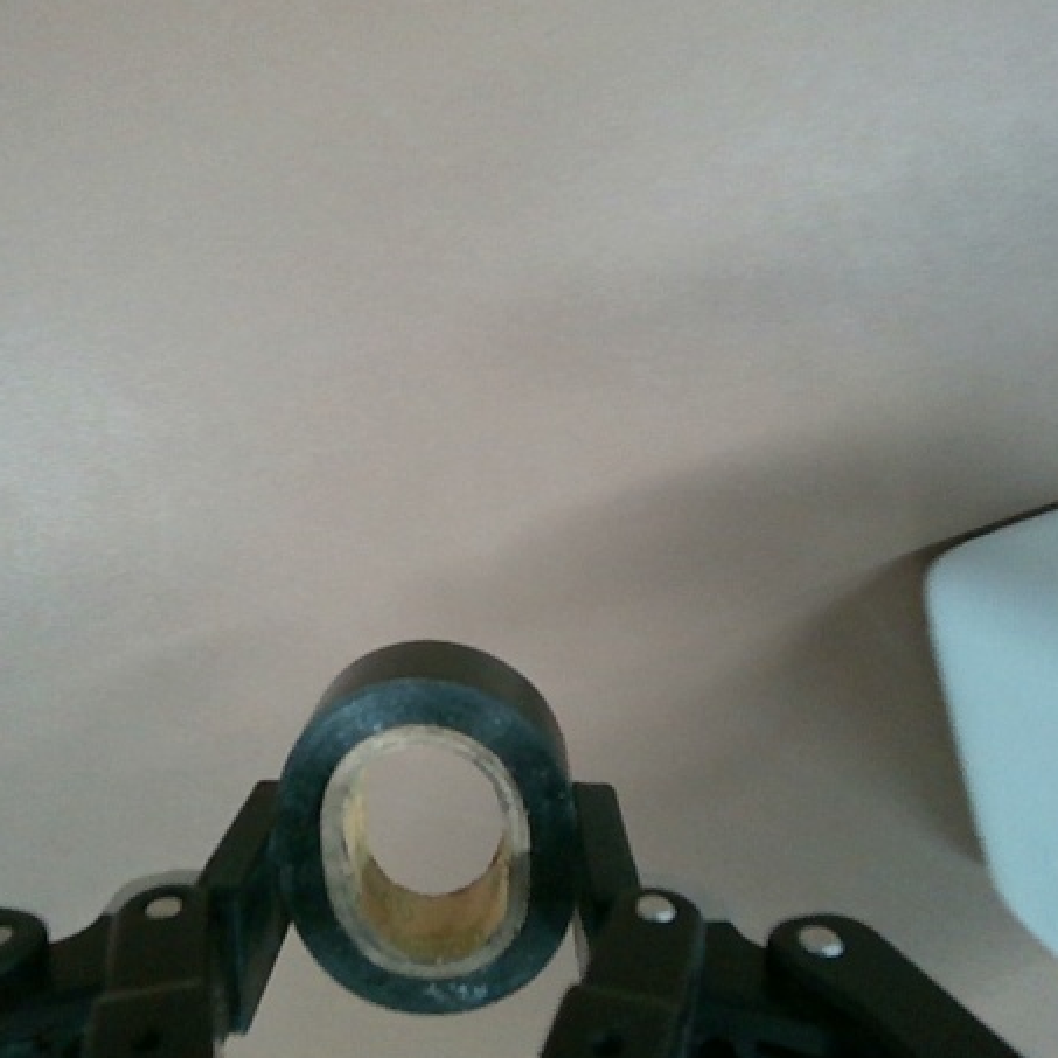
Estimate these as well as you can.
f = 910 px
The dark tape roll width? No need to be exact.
around 45 mm

